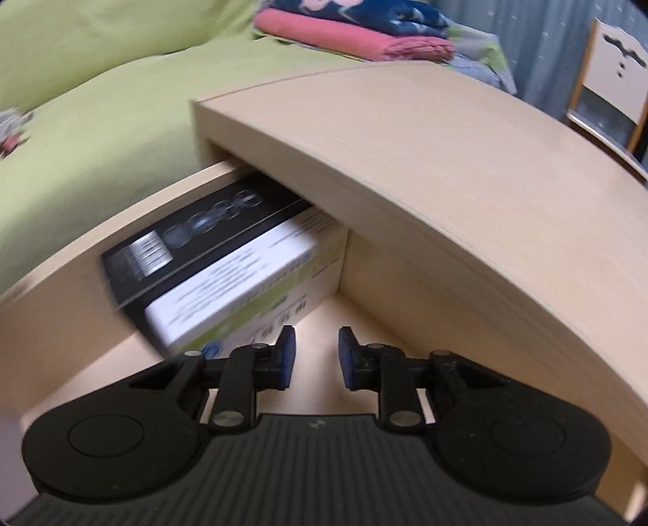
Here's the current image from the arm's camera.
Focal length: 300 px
Operator: From the camera's point of view, which is nearer: point (302, 398) or the spot at (238, 295)?
Robot: The spot at (238, 295).
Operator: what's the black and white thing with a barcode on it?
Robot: It's a box.
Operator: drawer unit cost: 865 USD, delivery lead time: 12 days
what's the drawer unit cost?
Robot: The drawer unit cost is 865 USD.
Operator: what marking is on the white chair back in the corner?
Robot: It has a simple face with dark eyes and a curved cutout above them.
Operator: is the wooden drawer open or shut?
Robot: The drawer is open.
